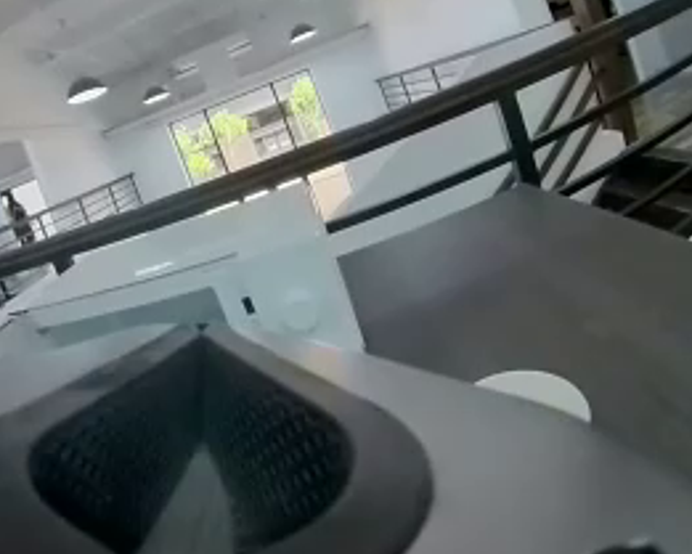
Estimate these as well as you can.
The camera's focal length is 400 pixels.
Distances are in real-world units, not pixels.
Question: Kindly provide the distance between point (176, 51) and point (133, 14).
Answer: 4.4 feet.

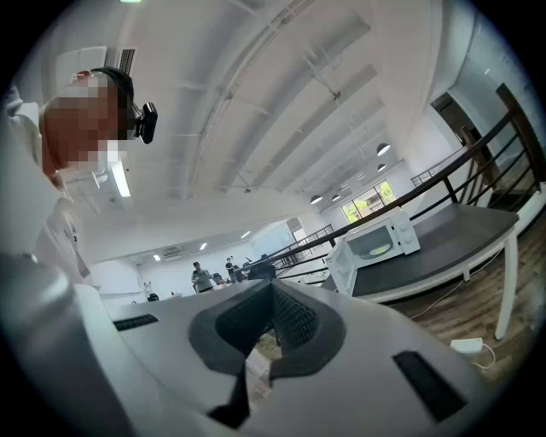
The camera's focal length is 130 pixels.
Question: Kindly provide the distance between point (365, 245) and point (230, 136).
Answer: 11.0 feet.

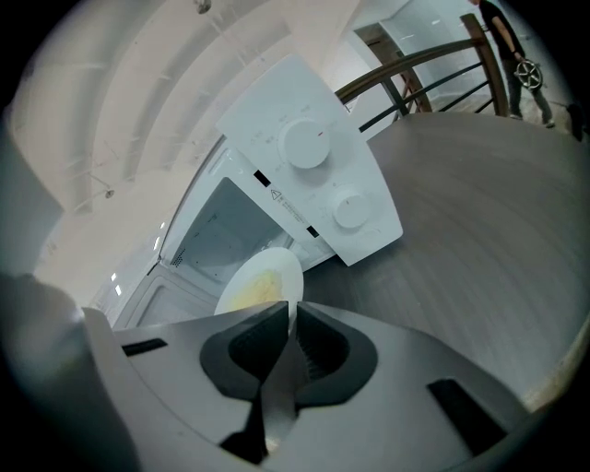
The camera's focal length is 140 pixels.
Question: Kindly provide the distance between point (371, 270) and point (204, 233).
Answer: 1.6 feet.

